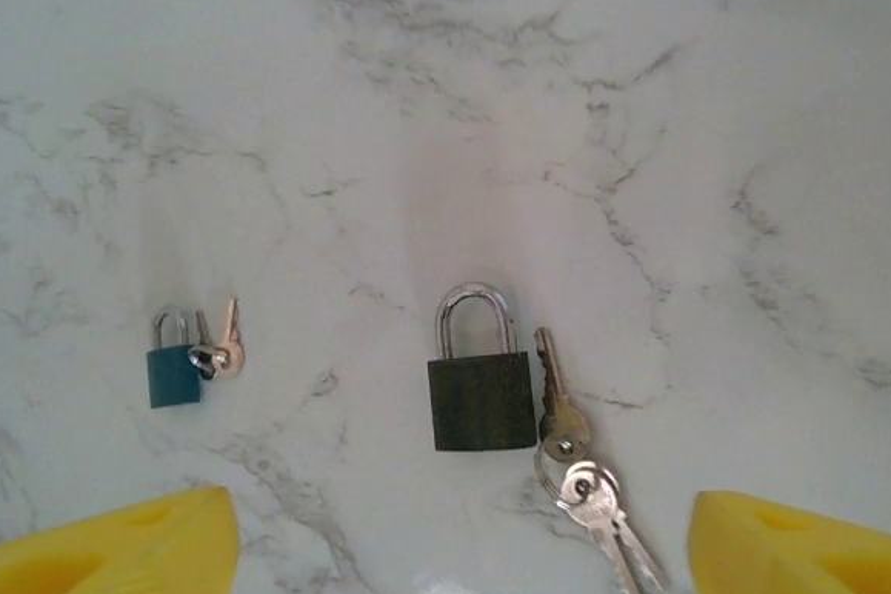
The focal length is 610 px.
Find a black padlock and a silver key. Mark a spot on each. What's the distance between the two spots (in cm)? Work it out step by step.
Black padlock: pixel (480, 393), depth ≈ 17.9 cm
Silver key: pixel (590, 488), depth ≈ 17.3 cm
Gap across the image ≈ 4.1 cm
Depth gap = 17.9 - 17.3 = 0.6 cm
Straight-line distance = √(gap across the image² + depth gap²) = √(4.1² + 0.6²) = 4.1 cm
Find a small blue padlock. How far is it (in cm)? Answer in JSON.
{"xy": [173, 377], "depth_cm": 24.7}
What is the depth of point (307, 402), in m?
0.23
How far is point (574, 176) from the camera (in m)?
0.18
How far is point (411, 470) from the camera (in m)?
0.20
